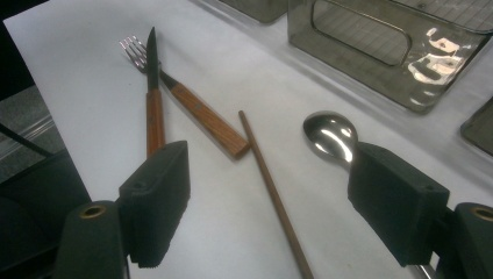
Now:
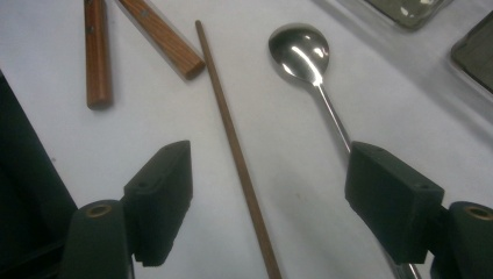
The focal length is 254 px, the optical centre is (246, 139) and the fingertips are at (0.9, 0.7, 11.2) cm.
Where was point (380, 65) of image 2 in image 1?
[402, 143]
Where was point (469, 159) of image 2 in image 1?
out of view
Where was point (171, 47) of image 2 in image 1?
[221, 132]
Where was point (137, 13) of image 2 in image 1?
[191, 106]
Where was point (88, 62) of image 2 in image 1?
[149, 146]
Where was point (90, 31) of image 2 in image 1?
[151, 121]
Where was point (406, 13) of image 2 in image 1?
[415, 102]
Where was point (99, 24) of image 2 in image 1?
[158, 114]
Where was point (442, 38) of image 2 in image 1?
[449, 120]
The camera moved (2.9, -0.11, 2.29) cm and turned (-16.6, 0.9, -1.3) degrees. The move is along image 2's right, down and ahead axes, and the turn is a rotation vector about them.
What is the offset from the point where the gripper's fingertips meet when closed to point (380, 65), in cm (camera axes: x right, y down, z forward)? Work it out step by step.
In image 1: (402, 143)
Lens distortion: small
With the camera's turn undone = (402, 143) rotated by (16.6, -0.9, 1.3) degrees = (403, 72)
Shift in x = 403 - 380 = 23 px
Pixels from centre = 403 - 246 = 157 px
Depth = (focal length * move right - pixels from centre * move ahead) / shift = (254 * 2.9 - 157 * 2.29) / 23 = (736.6 - 359.53) / 23 = 377.07 / 23 = 16.4 cm
Right of the camera = (x - centre x) * depth / focal length = (380 - 246) * 16.4 / 254 = 8.7 cm
Down from the camera = (y - centre y) * depth / focal length = (65 - 139) * 16.4 / 254 = -4.8 cm
Offset = (right, down, depth) - fingertips = (8.7, -4.8, 16.4) - (0.9, 0.7, 11.2) = (7.8, -5.5, 5.2) cm
If I closed now, would that point be between the fingertips? no
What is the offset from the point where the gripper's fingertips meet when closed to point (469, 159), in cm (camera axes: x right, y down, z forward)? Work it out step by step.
In image 1: out of view, so can't triangulate
Depth ~ 14.2 cm
Right of the camera ~ 12.6 cm
Down from the camera ~ 1.2 cm
Offset = (right, down, depth) - fingertips = (12.6, 1.2, 14.2) - (0.9, 0.7, 11.2) = (11.7, 0.5, 3.0) cm
If I closed now, would that point be between the fingertips? no
